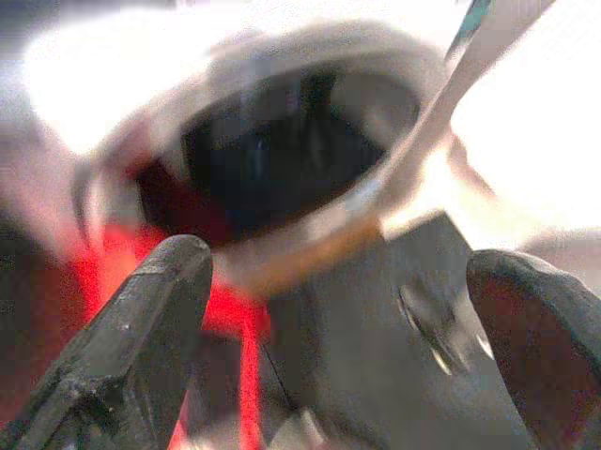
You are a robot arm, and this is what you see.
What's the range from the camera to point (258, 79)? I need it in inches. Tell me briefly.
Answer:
The camera is separated from point (258, 79) by 10.9 in.
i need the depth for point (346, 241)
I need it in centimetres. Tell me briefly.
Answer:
Measured from the camera, point (346, 241) is 82.3 cm away.
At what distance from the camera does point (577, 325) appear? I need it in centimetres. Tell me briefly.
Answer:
Point (577, 325) appears at a camera distance of 6.4 cm.
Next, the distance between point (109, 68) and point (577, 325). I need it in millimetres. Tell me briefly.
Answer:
Point (109, 68) and point (577, 325) sit about 244 mm from each other.
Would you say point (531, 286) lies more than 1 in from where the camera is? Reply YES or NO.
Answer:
YES.
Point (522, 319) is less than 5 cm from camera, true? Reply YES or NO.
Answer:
NO.
